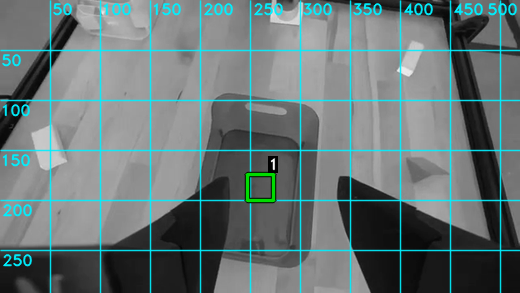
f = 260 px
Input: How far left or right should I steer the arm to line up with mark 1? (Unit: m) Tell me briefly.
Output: From here, 0.012m to the left.
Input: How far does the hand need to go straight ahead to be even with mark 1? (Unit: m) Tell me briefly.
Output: 0.239m ahead.
